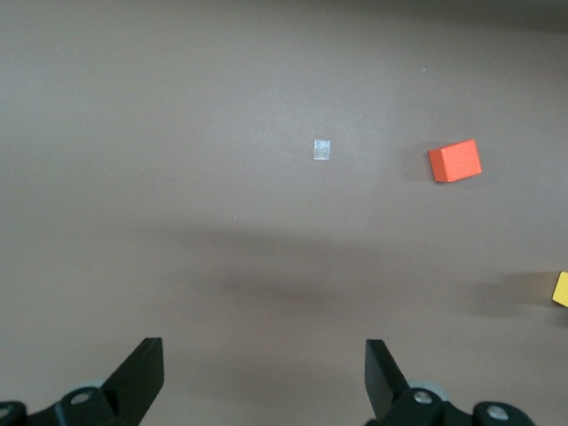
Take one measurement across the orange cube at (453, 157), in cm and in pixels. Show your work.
Physical span ≈ 5.2 cm
Edges: (450, 145), (459, 180)
Apparent span = √((459 − 450)² + (180 − 145)²) = 36 px
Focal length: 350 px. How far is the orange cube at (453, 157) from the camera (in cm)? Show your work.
Distance = focal length × physical span / apparent span = 350 × 5.2 / 36 = 50.6 cm
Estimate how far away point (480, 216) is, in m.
0.539
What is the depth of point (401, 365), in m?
0.577
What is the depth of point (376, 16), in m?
0.500
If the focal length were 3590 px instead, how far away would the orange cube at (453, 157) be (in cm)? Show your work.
Distance = focal length × physical span / apparent span = 3590 × 5.2 / 36 = 518.6 cm
